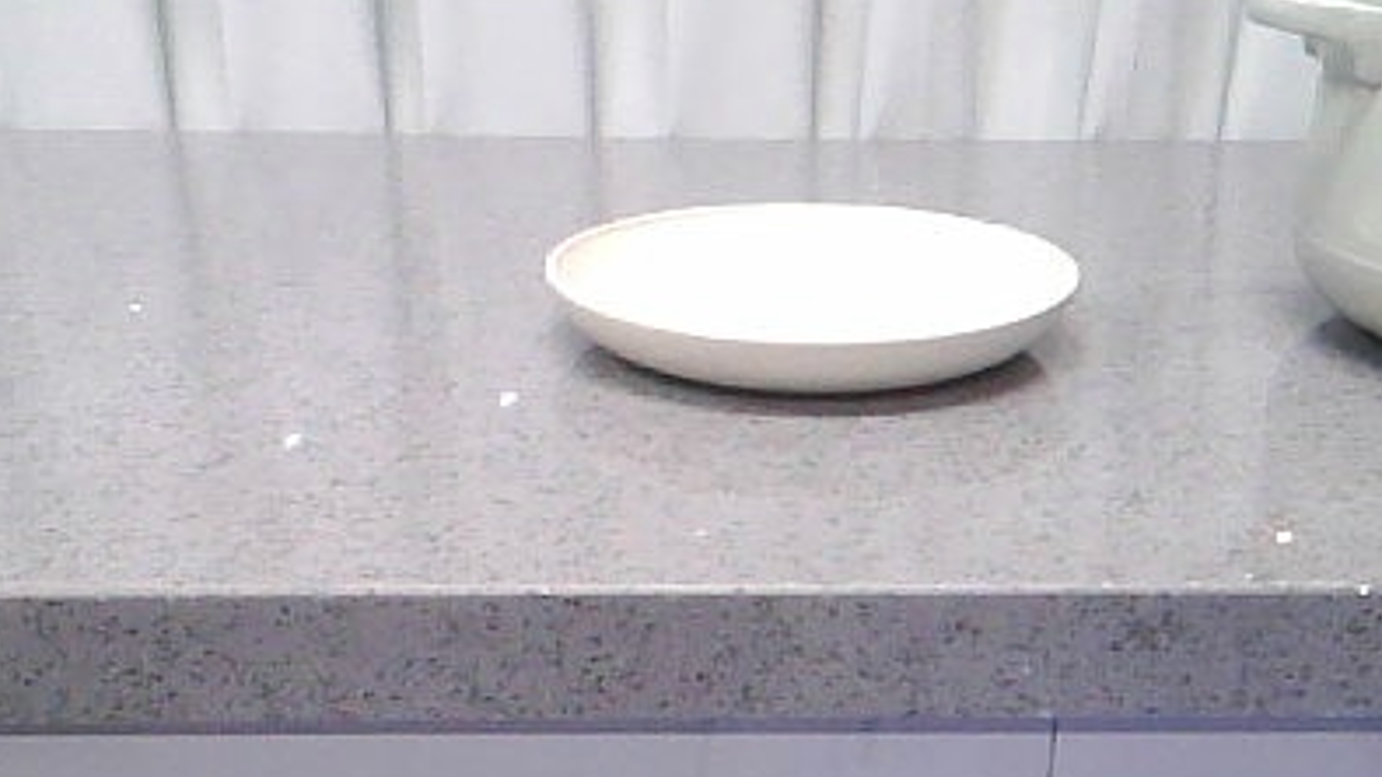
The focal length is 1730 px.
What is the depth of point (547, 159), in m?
0.977
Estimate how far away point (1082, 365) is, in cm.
62.4
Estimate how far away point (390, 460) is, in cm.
52.5
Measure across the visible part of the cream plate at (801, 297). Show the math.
True size ≈ 17.6 cm
Edge pixels: (561, 297), (1068, 297)
Apparent size = 1068 - 561 = 507 px
